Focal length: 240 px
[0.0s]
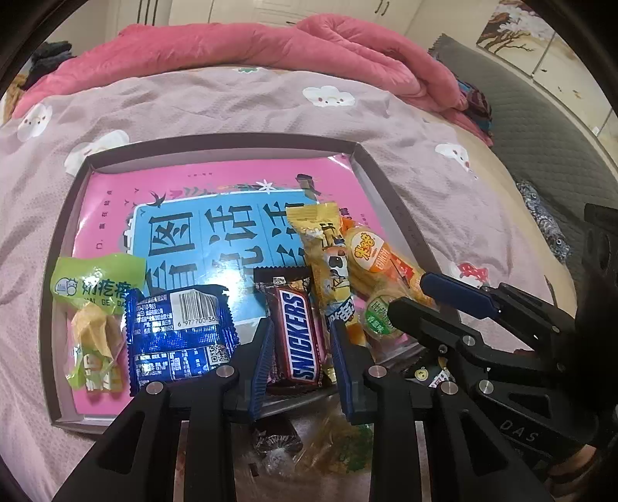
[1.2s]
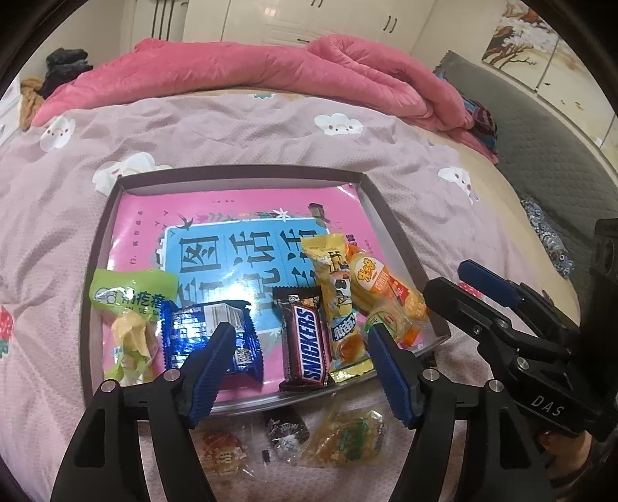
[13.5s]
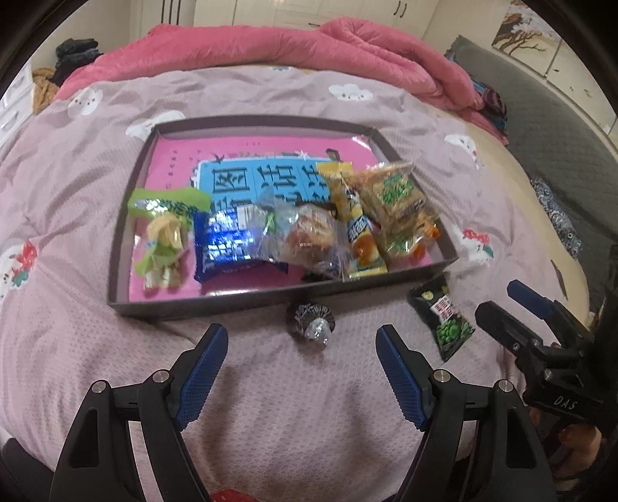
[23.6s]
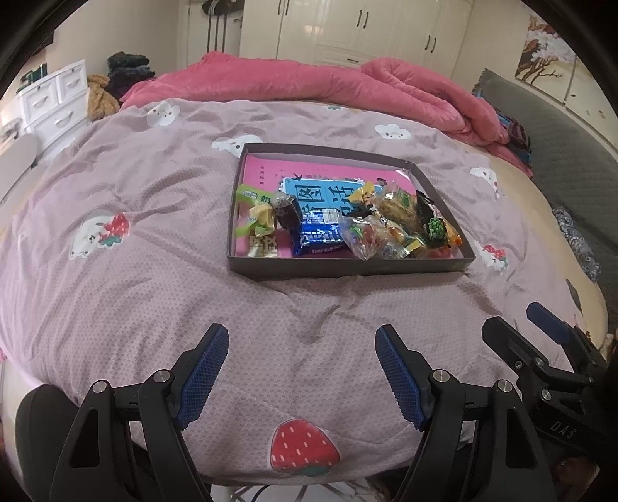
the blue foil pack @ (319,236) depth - 24 centimeters
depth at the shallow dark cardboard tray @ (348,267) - 23 centimeters
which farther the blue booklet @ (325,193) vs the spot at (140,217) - the blue booklet @ (325,193)
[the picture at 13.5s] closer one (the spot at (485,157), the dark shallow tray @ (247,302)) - the dark shallow tray @ (247,302)
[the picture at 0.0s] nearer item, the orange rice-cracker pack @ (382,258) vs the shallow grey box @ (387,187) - the orange rice-cracker pack
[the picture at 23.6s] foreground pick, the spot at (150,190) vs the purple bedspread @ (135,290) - the purple bedspread @ (135,290)
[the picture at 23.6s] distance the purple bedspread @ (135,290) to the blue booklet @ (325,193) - 27 centimeters
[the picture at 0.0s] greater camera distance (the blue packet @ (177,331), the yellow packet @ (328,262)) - the yellow packet
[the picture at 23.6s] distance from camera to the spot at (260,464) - 14 centimeters
